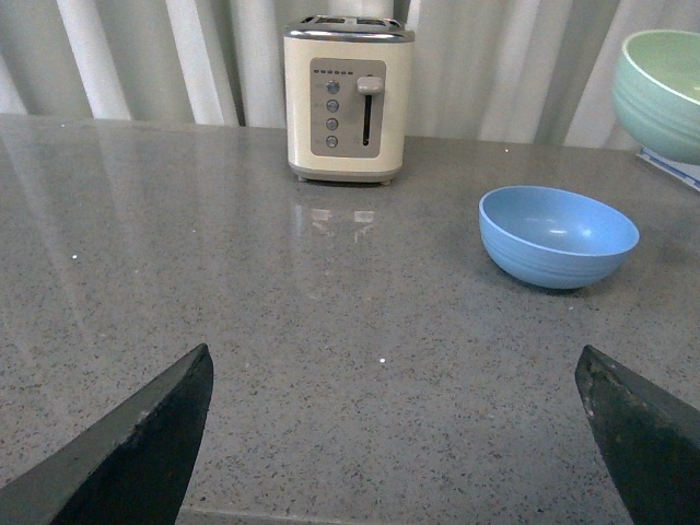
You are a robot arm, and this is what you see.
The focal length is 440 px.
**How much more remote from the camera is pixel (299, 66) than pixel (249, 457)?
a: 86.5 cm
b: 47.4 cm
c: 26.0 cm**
c

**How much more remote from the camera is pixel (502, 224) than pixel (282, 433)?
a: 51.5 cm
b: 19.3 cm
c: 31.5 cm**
b

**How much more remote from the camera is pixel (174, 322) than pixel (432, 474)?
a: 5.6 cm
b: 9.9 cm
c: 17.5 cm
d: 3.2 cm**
b

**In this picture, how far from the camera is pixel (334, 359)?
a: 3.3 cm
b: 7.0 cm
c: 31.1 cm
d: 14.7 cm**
c

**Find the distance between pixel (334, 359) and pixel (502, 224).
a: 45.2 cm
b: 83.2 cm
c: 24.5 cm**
c

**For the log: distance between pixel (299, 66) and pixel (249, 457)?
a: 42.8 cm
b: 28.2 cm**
a

